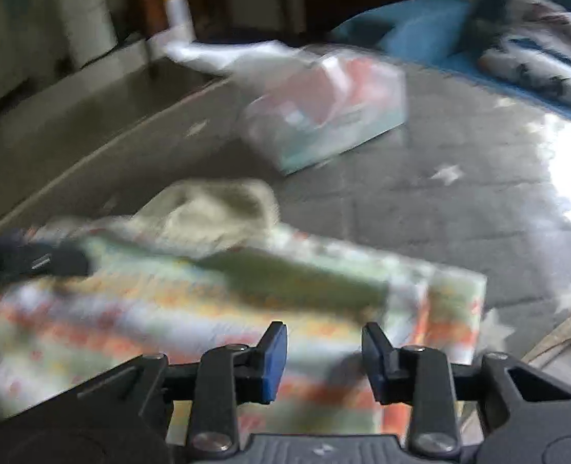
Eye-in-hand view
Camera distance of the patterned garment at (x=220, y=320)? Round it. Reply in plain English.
Along the camera's viewing axis, the patterned garment at (x=220, y=320) is 7 in out.

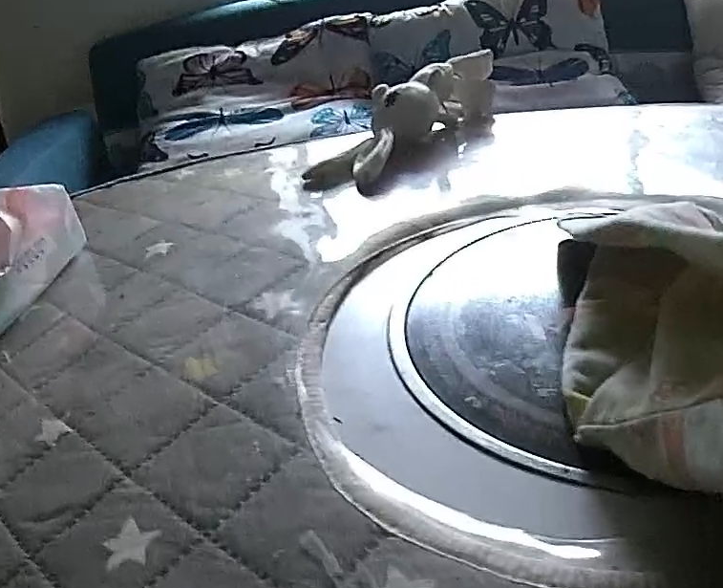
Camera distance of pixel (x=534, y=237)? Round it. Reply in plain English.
Along the camera's viewing axis, pixel (x=534, y=237) is 16 in out.

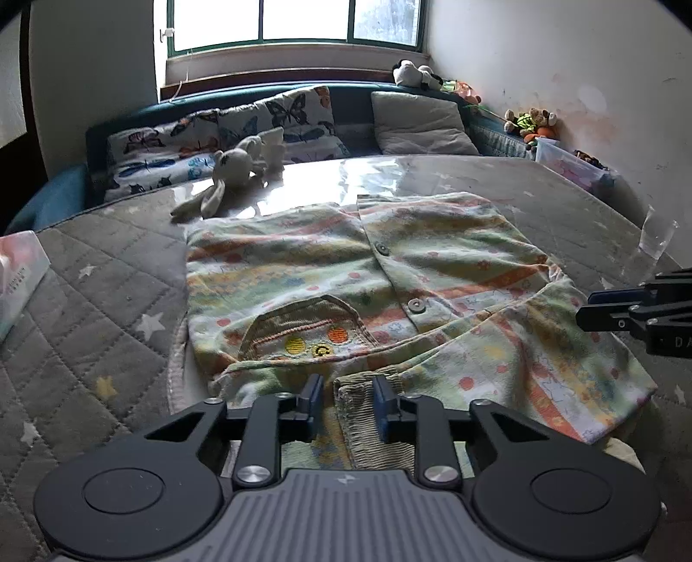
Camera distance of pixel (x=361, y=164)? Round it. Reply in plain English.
Along the camera's viewing axis, pixel (x=361, y=164) is 19 in out.

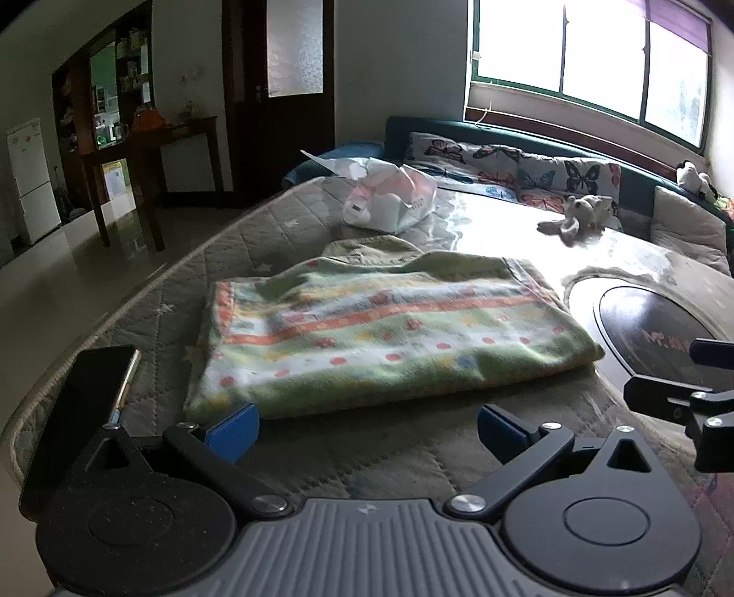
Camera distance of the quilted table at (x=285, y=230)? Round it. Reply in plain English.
Along the camera's viewing axis, the quilted table at (x=285, y=230) is 17 in out.

